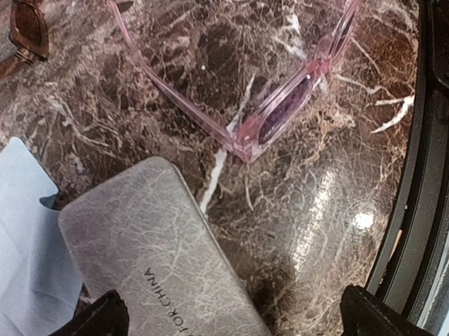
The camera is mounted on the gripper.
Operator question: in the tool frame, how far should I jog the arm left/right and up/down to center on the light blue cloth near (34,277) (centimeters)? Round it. left: 13 cm; down: 3 cm
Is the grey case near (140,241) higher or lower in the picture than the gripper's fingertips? higher
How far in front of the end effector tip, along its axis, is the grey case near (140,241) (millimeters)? 27 mm
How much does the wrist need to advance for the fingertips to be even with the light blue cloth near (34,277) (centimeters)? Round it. 3 cm
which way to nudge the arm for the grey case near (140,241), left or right left
